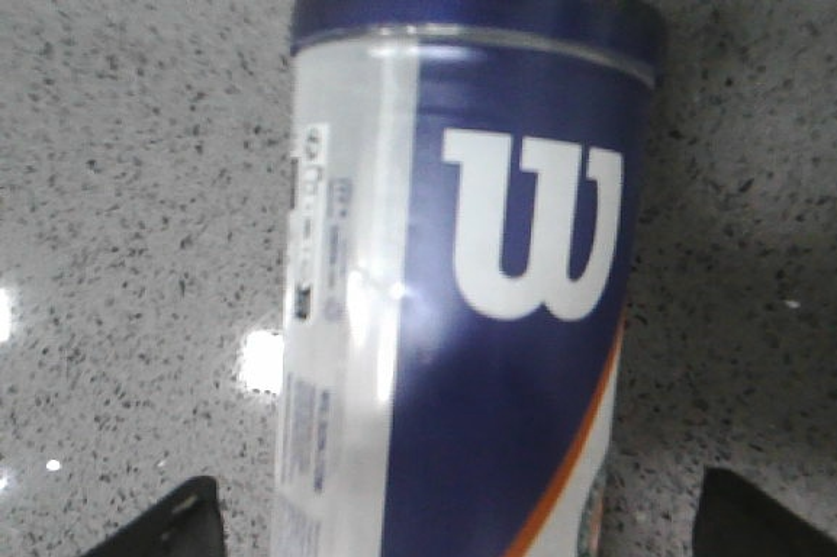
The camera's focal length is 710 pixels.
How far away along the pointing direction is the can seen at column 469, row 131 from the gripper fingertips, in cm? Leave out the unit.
2.2
